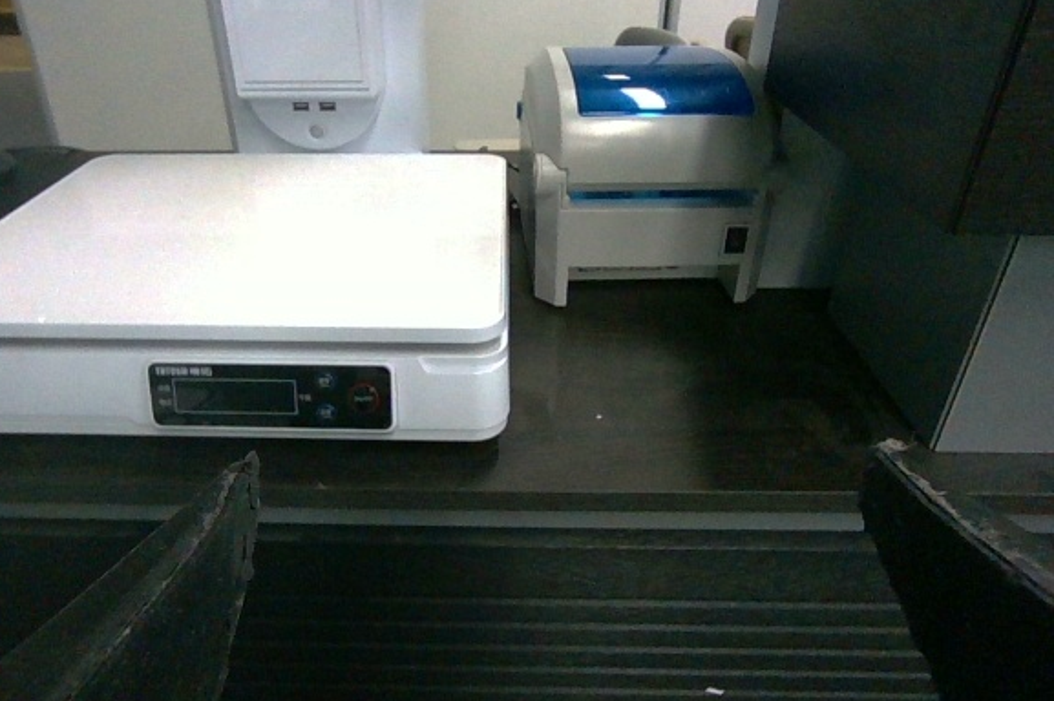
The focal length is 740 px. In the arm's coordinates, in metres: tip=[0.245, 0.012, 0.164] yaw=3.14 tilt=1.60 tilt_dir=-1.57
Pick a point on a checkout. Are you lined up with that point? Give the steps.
Checkout: at (653, 411)
Where the gripper would land, going straight down: below the picture
Gap right in the picture ≈ 0.100 m
Gap up in the picture ≈ 0.305 m
Picture right, in the arm's axes = (cos(yaw), sin(yaw)) = (cos(3.14), sin(3.14)) = (-1.000, 0.002)
Picture up, in the arm's axes = (-sin(yaw), cos(yaw)) = (-0.002, -1.000)
Move = gap right × picture right + gap up × picture up = 0.100 × (-1.000, 0.002) + 0.305 × (-0.002, -1.000) = (-0.101, -0.305) m
New position = tip + move = (0.245, 0.012) + (-0.101, -0.305) = (0.144, -0.293) m
Length of the move = √((-0.101)² + (-0.305)²) = 0.321 m
Lined up (within 0.02 m)? 0.321 ≥ 0.02, so no
